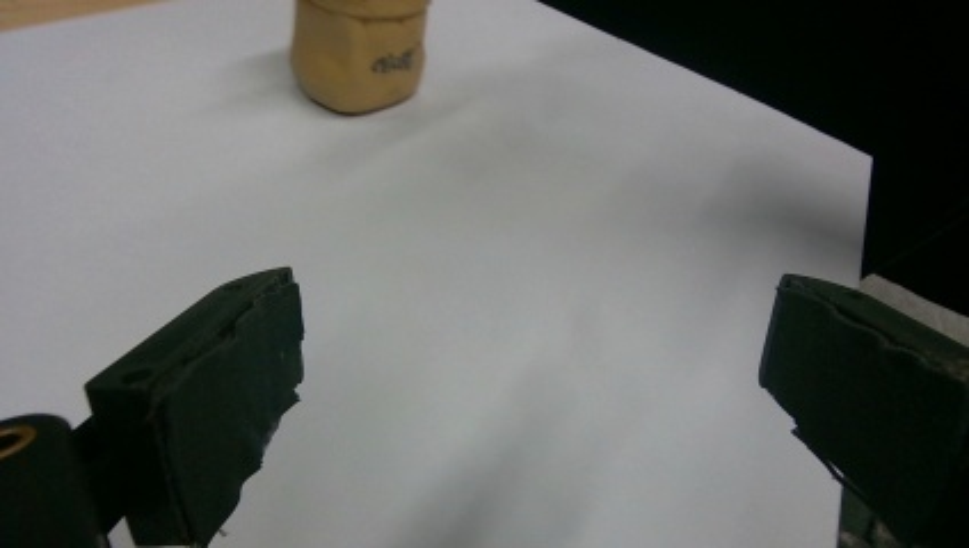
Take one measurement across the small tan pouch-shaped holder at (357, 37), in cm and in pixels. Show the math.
Physical span ≈ 8.0 cm
Opposite edges: (291, 57), (423, 57)
Span in the image = 423 - 291 = 132 px
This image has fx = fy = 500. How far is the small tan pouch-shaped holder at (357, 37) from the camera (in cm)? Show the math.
Distance from the camera = focal length * physical span / span in the image = 500 * 8.0 / 132 = 30.3 cm
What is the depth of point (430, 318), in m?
0.221
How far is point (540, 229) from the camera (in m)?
0.276
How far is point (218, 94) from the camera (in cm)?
30.0
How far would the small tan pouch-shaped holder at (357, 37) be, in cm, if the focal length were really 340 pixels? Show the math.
Distance from the camera = focal length * physical span / span in the image = 340 * 8.0 / 132 = 20.6 cm
